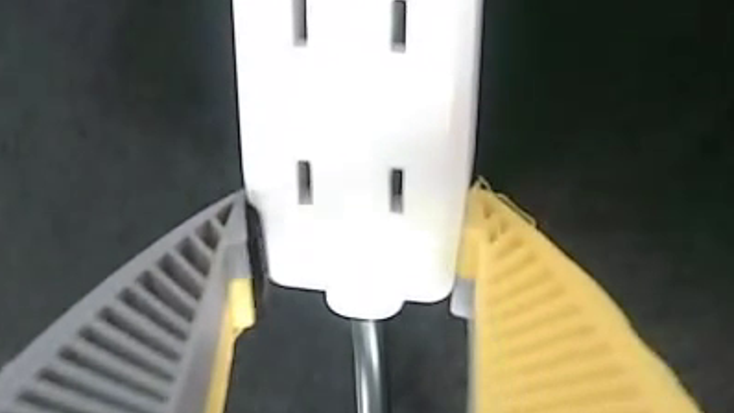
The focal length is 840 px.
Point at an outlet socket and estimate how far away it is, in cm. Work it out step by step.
Position in the image: (360, 93)
Opposite edges: (238, 117), (474, 121)
Size in the image = √((474 - 238)² + (121 - 117)²) = 236 px
Actual size ≈ 3.0 cm
Depth = focal length × actual size / size in the image = 840 × 3.0 / 236 = 10.7 cm
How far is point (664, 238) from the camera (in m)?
0.126
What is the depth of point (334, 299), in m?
0.117
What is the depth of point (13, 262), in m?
0.145
